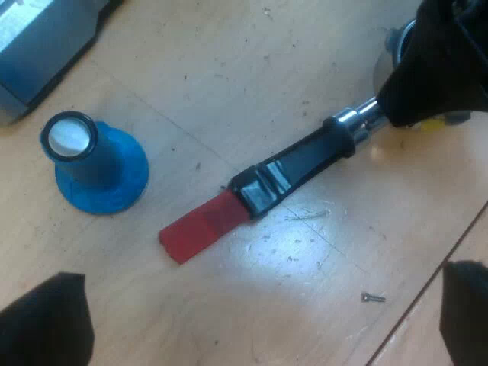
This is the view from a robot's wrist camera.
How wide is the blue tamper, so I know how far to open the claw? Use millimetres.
About 47 mm
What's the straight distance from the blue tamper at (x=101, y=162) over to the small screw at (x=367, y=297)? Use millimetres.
About 163 mm
